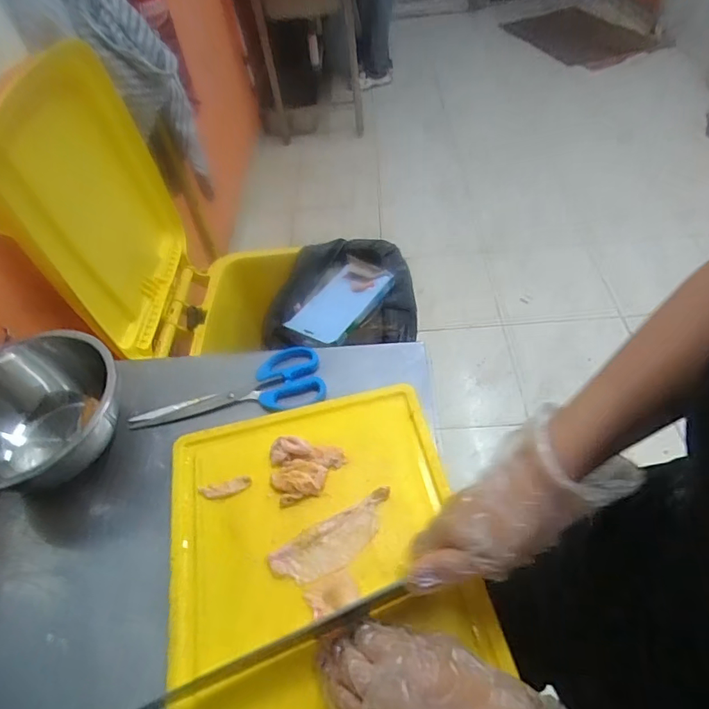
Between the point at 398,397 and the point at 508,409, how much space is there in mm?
1014

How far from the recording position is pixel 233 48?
2.009m

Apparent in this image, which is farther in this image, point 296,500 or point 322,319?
point 322,319

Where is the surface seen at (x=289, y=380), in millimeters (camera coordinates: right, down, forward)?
(-70, 28, 518)

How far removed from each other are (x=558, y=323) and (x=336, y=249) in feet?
2.959

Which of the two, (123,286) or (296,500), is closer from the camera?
(296,500)

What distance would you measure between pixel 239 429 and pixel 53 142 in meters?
0.626

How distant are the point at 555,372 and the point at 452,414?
0.341 m

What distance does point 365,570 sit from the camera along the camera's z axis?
38.6 centimetres

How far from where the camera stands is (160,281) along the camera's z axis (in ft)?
3.078

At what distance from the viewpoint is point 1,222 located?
0.602 metres

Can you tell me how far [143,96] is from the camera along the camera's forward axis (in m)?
0.947

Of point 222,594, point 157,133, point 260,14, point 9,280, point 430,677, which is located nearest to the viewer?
point 430,677

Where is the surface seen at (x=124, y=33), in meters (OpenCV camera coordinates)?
(-0.402, -0.560, 0.844)

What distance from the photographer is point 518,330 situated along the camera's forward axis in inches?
60.88

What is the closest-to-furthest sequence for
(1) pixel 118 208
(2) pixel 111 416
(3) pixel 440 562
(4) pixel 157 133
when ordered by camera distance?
(3) pixel 440 562
(2) pixel 111 416
(1) pixel 118 208
(4) pixel 157 133

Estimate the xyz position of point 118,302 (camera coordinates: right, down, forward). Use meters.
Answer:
(-0.395, -0.086, 0.810)

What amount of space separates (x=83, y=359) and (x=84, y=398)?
4.4 centimetres

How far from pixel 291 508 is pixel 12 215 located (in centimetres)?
52.0

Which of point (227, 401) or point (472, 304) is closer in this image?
point (227, 401)

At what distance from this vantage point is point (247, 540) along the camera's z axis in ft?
1.352

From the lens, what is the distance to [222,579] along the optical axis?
0.393m

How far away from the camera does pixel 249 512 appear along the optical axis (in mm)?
425
